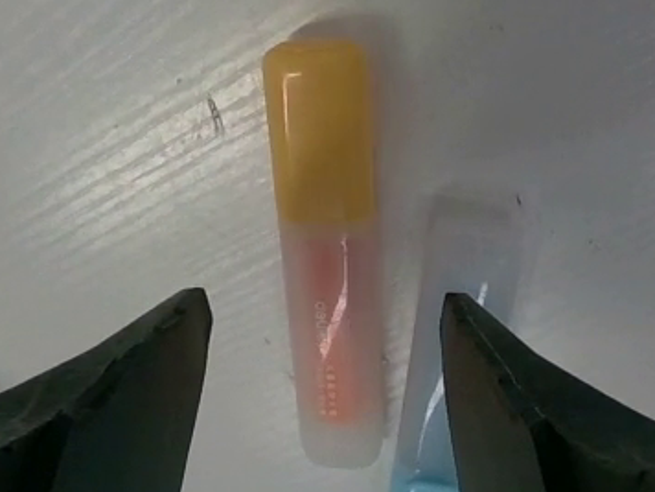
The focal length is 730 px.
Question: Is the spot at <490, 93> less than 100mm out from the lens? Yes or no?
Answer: no

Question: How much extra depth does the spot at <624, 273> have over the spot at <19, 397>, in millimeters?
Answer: 90mm

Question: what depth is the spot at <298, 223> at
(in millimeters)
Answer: 177mm

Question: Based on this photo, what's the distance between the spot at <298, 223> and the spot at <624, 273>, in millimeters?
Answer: 84mm

